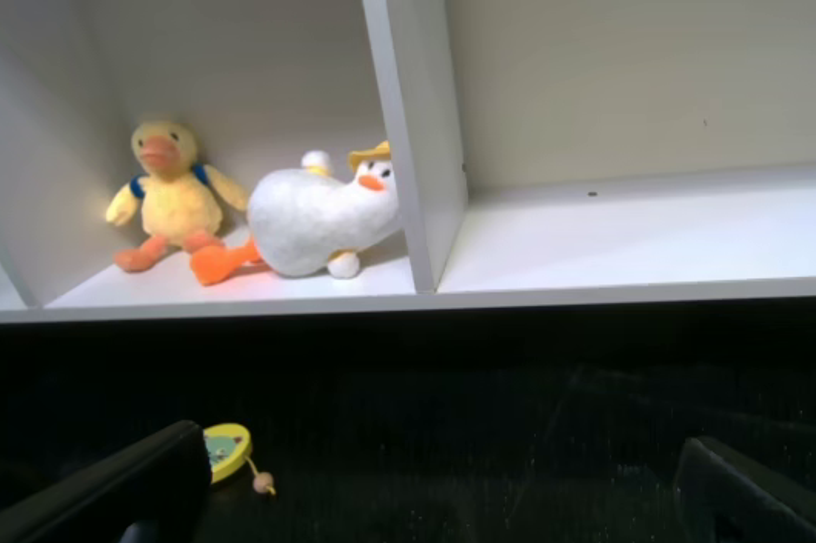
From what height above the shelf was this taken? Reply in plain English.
It's 15.5 centimeters up.
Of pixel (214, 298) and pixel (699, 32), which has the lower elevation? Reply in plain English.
Pixel (214, 298) is lower.
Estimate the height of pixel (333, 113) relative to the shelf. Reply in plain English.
It's 8.9 centimeters up.
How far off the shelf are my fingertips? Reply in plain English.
The drop is 8.2 centimeters.
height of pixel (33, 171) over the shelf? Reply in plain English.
Its height is 9.0 centimeters.
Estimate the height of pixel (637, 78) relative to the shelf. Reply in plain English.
It's 8.5 centimeters up.
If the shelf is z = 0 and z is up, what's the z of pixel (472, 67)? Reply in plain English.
It's 11.0 centimeters up.
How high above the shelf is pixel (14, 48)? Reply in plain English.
Its height is 17.3 centimeters.
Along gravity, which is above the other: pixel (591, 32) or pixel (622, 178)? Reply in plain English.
It's pixel (591, 32).
